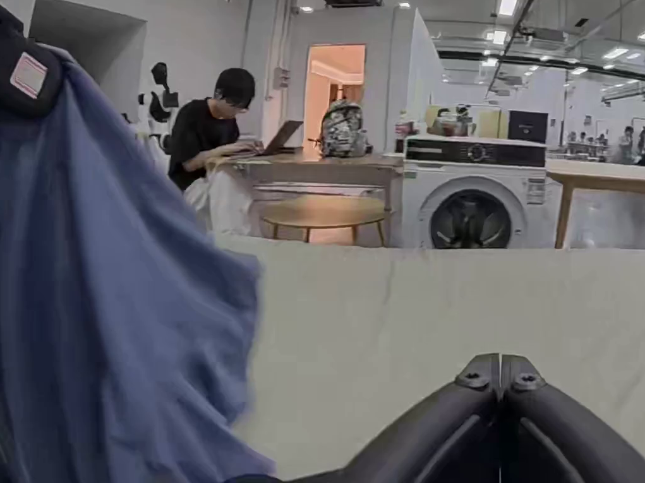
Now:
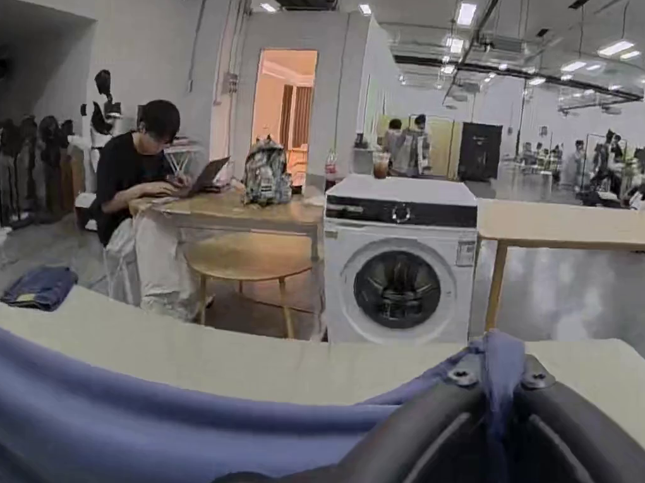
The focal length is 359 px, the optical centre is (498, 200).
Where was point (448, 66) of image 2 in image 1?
[491, 60]
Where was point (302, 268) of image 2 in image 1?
[375, 218]
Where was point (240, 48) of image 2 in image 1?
[289, 44]
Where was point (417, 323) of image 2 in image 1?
hidden
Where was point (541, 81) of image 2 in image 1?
[583, 71]
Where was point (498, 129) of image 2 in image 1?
[543, 117]
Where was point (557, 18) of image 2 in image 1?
[596, 7]
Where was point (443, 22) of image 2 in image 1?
[483, 17]
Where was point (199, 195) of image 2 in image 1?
[274, 154]
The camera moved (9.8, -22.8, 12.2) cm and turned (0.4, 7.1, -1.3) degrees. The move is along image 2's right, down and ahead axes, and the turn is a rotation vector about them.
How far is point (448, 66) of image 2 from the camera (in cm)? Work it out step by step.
Match in image 1: (491, 60)
Lens distortion: too large to triangulate
Estimated depth ≈ 802.4 cm
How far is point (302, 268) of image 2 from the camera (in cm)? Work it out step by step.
Match in image 1: (375, 218)
Lens distortion: too large to triangulate
Estimated depth ≈ 151.3 cm
